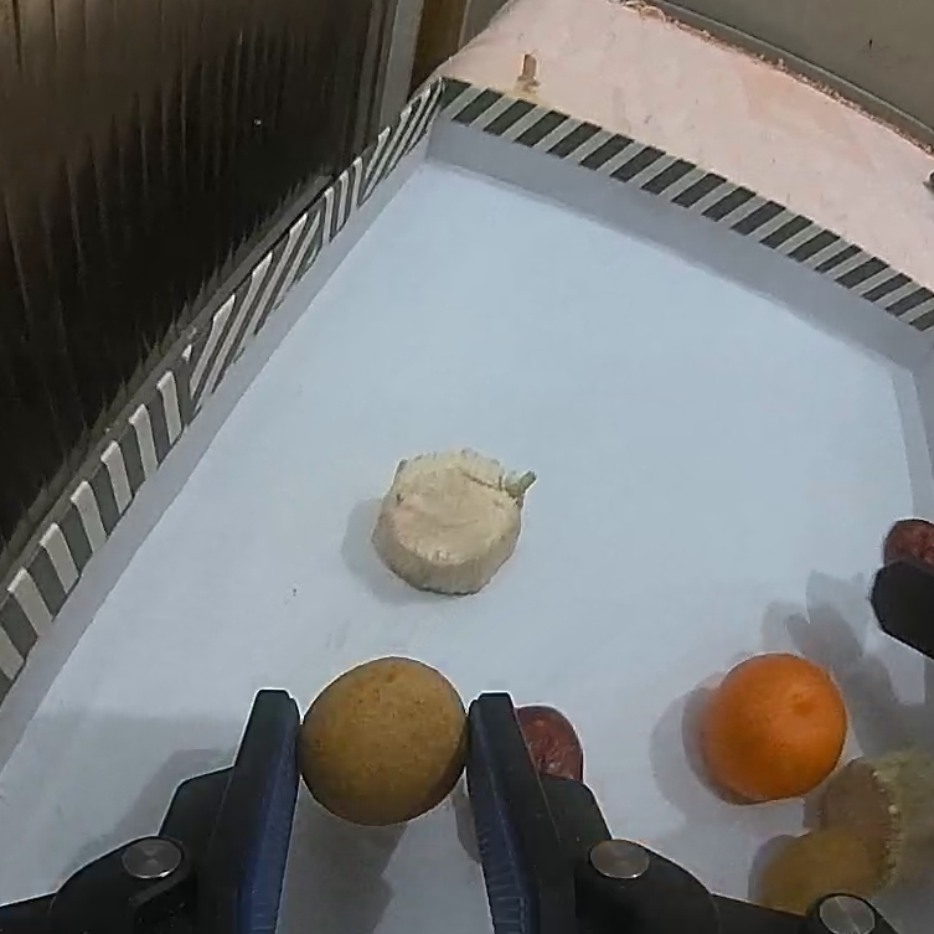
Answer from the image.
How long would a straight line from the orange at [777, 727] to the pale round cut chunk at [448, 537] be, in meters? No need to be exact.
0.08

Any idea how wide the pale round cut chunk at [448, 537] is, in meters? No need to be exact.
0.03

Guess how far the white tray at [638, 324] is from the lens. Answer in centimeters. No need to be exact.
24

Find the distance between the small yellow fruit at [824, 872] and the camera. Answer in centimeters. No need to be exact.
12

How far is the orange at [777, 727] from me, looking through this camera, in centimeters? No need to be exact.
14

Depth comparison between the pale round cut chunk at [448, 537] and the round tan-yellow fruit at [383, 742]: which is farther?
pale round cut chunk

